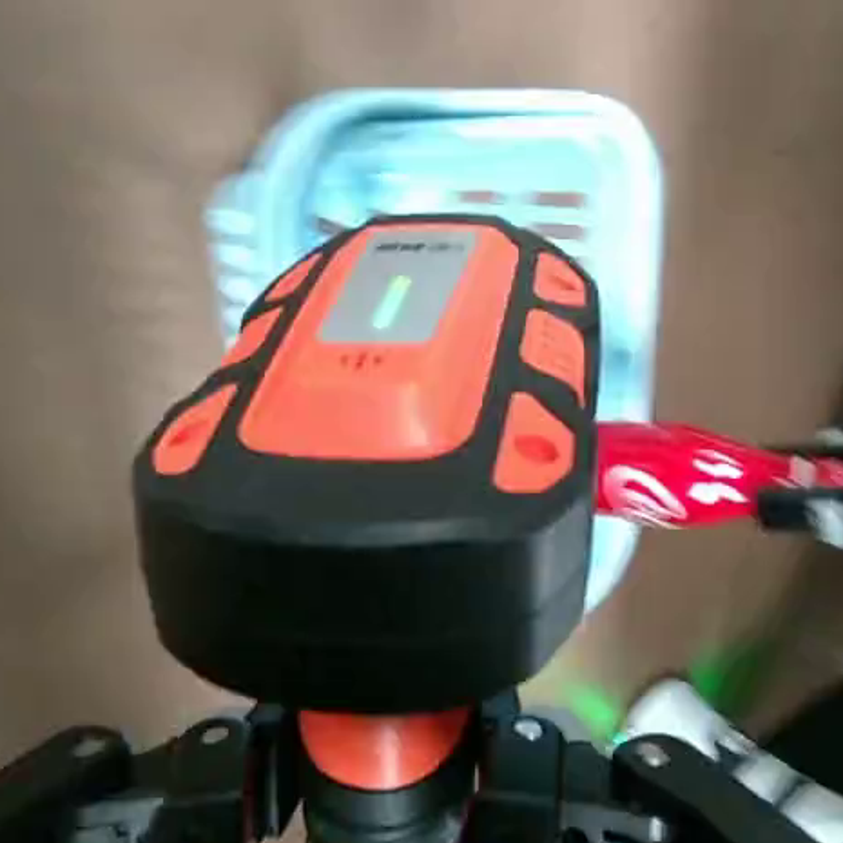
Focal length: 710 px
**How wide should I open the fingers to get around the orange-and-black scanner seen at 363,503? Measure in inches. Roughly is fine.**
2

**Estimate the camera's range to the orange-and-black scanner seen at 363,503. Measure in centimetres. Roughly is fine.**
8

